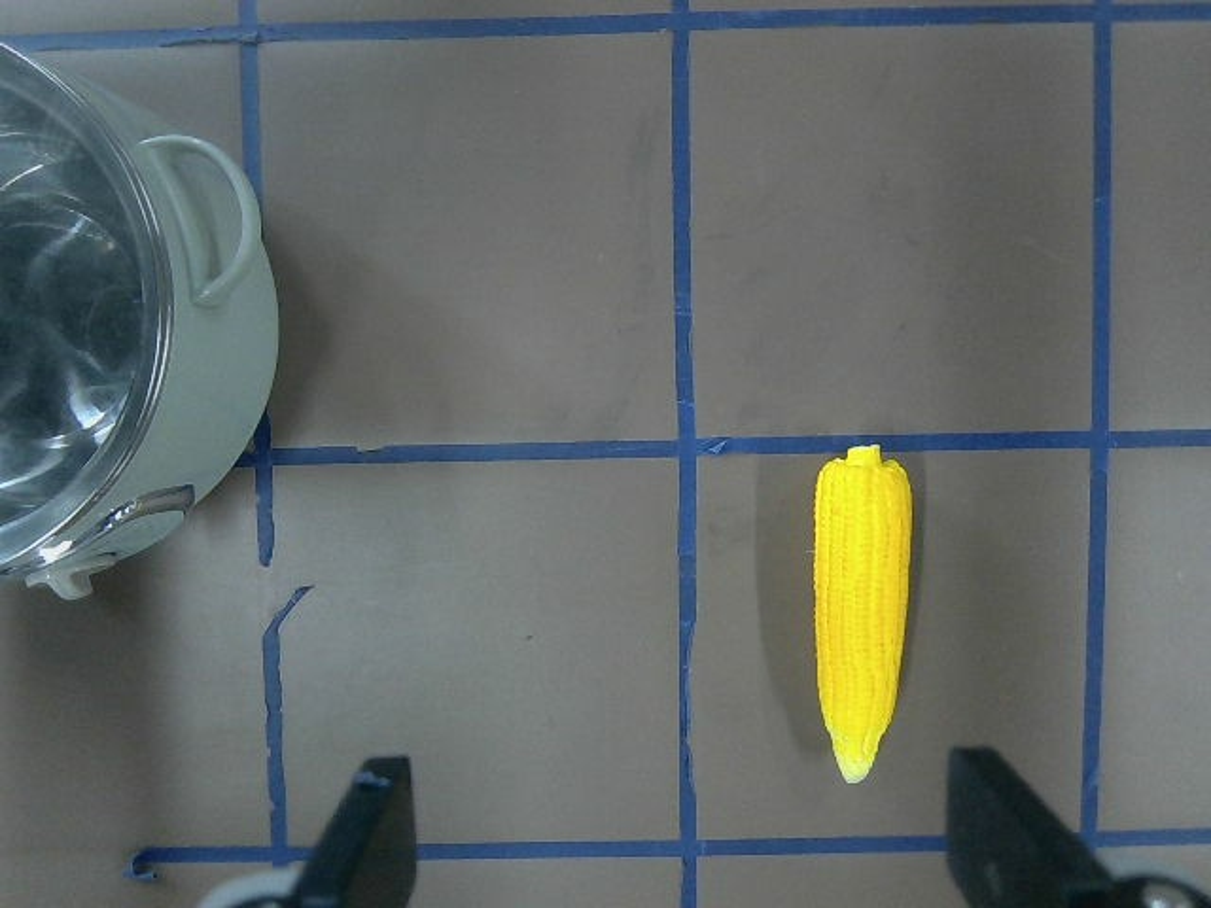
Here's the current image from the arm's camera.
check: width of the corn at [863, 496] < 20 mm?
no

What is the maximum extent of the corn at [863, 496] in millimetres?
187

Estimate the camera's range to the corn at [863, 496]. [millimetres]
459

